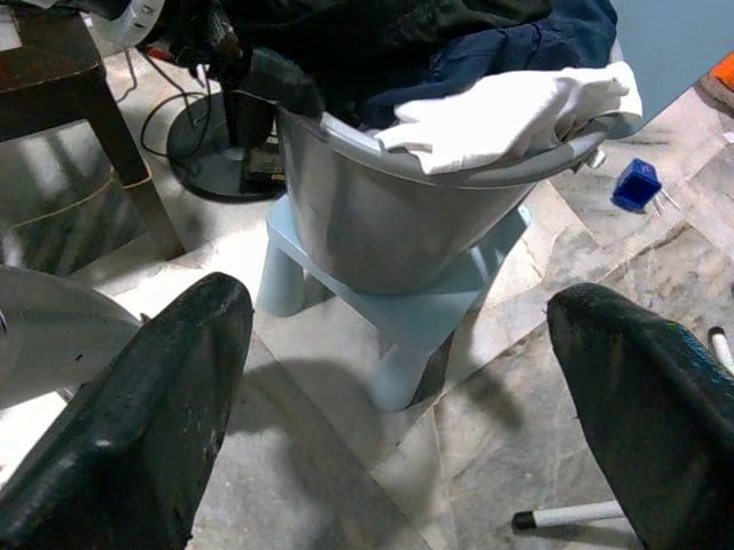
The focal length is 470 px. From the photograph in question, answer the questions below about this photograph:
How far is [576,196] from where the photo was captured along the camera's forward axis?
1.030 m

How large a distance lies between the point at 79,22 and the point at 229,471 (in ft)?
2.152

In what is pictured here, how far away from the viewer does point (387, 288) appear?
557 mm

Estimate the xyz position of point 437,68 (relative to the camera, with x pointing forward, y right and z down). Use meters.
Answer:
(0.318, 0.048, -0.146)

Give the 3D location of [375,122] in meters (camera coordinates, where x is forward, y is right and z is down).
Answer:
(0.335, 0.005, -0.113)

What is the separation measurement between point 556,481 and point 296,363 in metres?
0.489

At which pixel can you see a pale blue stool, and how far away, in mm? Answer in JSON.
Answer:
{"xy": [401, 327], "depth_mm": 576}

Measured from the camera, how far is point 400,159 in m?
0.293

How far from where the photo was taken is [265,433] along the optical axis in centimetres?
75.7

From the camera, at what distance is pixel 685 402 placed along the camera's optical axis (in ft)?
0.200

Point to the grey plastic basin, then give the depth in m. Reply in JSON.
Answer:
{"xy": [401, 218], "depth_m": 0.376}

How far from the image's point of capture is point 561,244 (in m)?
0.973

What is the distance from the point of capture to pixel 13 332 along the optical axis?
29.6cm

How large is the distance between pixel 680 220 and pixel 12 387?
1.211m

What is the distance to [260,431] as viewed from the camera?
758mm

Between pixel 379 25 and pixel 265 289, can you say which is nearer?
pixel 379 25

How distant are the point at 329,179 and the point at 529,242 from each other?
0.709 m

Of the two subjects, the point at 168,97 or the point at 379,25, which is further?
the point at 168,97

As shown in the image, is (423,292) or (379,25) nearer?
(379,25)
